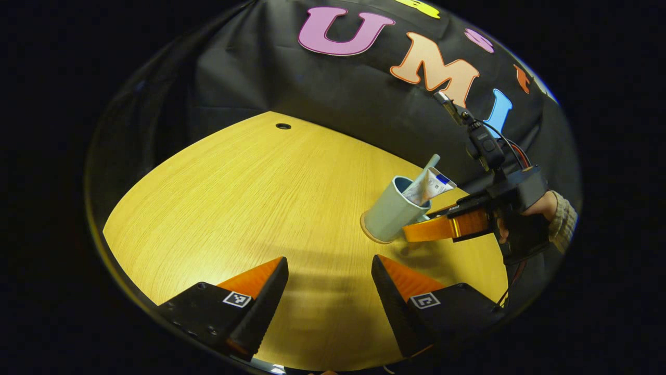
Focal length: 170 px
- which is nearer, the spot at pixel x=382, y=103 or the cup at x=387, y=213
- the cup at x=387, y=213
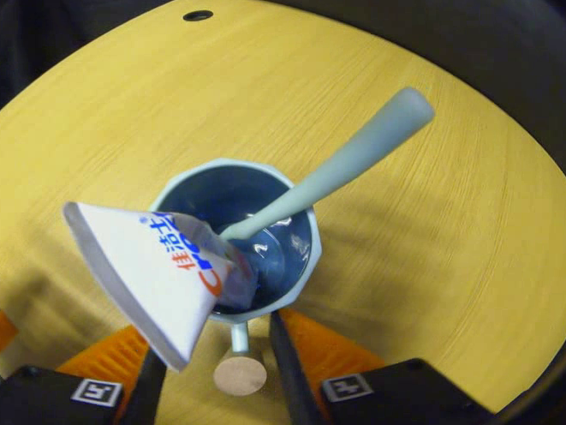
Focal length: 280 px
- which is nearer, the spot at pixel x=175, y=155 or the spot at pixel x=329, y=376
- the spot at pixel x=329, y=376
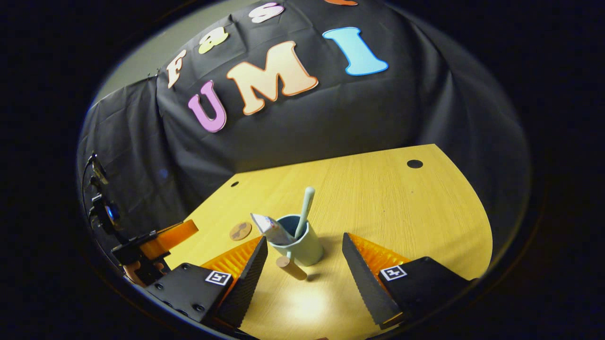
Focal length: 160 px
- which is nearer, the cup at x=303, y=245 or the spot at pixel x=233, y=165
- the cup at x=303, y=245
